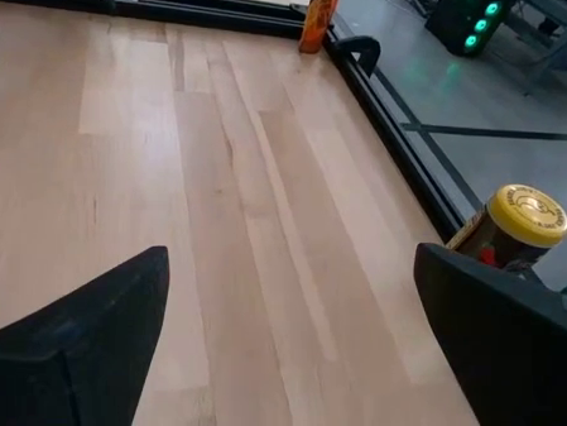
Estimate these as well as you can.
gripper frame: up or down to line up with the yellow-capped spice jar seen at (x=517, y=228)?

Down

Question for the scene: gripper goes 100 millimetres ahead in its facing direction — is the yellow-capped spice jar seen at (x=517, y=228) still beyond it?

Yes

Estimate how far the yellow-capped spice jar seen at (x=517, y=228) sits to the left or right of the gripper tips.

Right: 16.7 centimetres

